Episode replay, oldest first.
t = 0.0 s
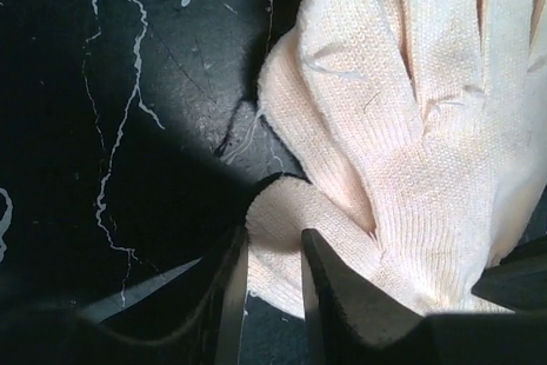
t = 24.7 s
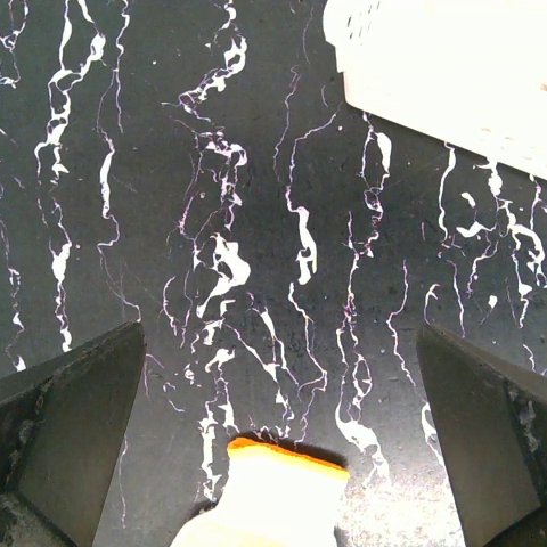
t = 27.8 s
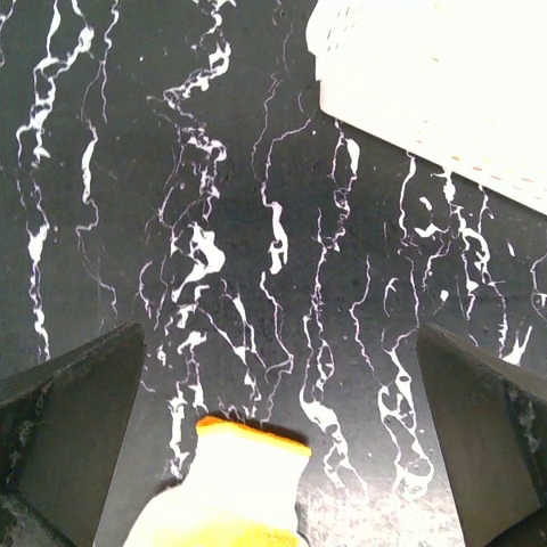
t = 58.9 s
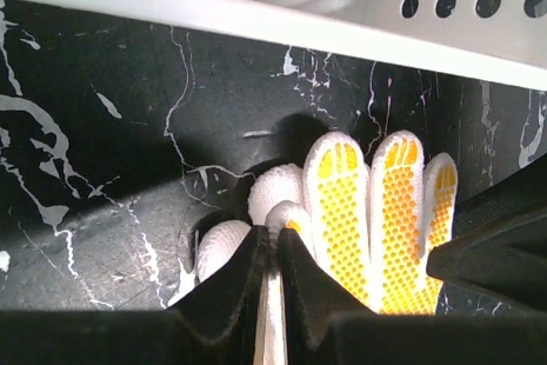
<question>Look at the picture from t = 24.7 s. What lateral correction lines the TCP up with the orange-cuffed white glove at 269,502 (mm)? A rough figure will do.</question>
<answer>Left 7 millimeters</answer>
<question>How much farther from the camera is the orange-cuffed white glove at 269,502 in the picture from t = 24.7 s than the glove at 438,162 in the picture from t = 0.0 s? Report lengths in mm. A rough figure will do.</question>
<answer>123 millimeters</answer>
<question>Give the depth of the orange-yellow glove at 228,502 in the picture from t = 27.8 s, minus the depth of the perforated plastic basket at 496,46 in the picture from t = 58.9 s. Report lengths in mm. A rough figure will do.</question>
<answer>157 millimeters</answer>
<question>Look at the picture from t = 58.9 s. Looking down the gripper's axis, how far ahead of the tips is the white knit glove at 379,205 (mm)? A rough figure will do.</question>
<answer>38 millimeters</answer>
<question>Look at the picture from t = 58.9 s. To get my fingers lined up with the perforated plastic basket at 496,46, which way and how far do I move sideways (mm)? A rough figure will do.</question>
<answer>Right 67 millimeters</answer>
